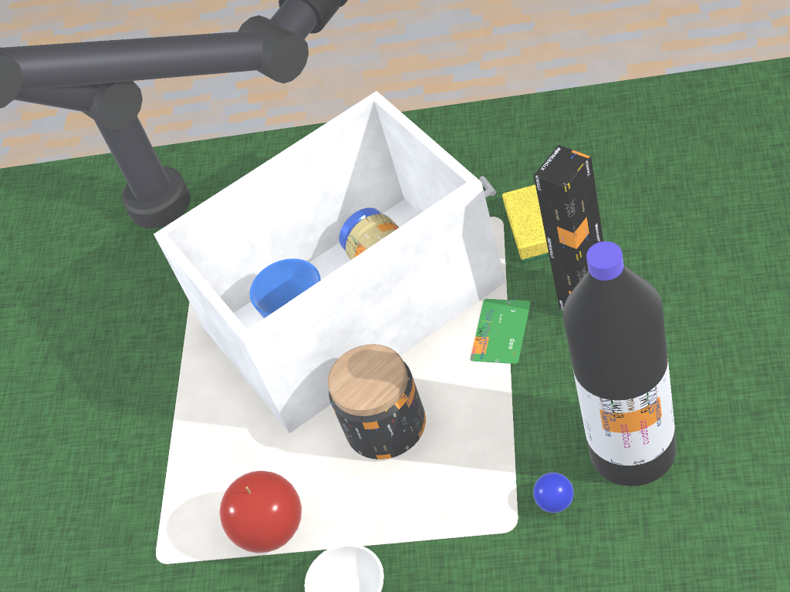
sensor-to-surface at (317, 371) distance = 5 ft.
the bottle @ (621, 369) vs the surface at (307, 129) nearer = The bottle @ (621, 369).
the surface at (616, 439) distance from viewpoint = 4 ft.
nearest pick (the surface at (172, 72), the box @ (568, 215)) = The box @ (568, 215).
